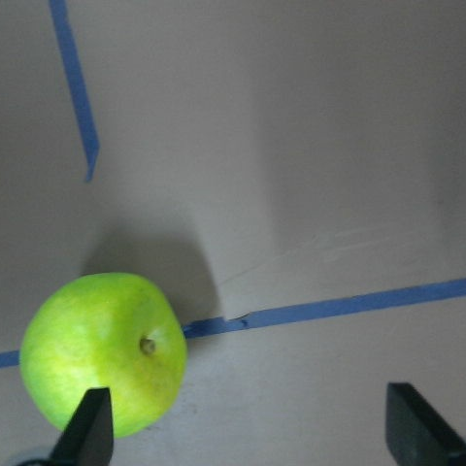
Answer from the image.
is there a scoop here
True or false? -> False
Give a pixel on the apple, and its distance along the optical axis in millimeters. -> 105,352, 216 millimeters
